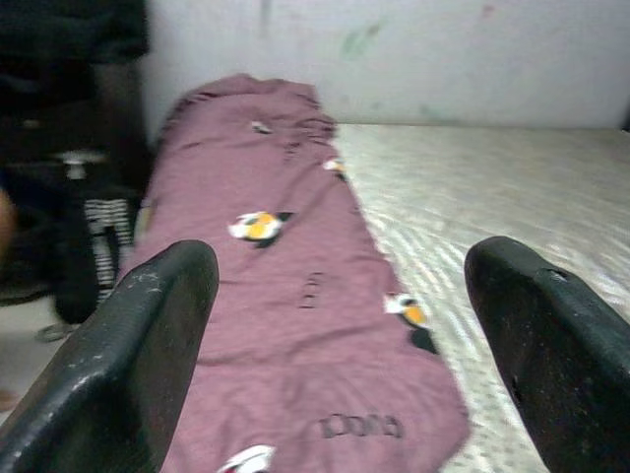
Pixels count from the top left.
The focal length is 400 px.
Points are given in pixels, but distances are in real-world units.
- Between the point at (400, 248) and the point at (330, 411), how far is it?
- 0.417 metres
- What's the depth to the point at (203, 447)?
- 0.408 metres
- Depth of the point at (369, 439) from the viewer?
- 0.387 metres
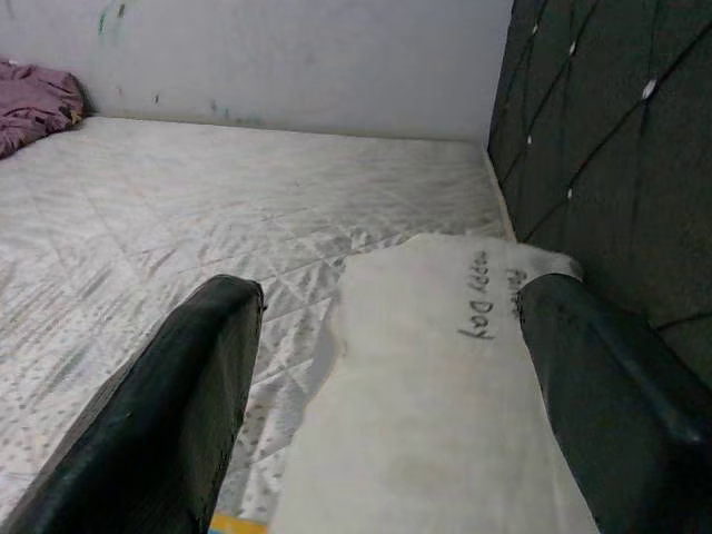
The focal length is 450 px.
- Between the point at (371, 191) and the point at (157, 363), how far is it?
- 0.968 metres
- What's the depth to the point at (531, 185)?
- 0.801 metres
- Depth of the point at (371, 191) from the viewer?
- 1.015 metres
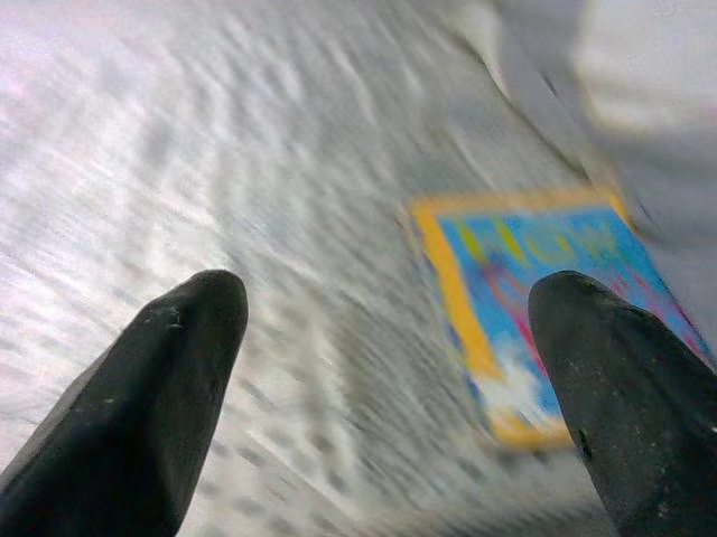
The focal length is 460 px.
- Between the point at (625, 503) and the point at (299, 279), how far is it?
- 0.227 metres
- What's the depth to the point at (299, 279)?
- 0.280 metres
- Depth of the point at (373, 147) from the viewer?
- 0.396 metres
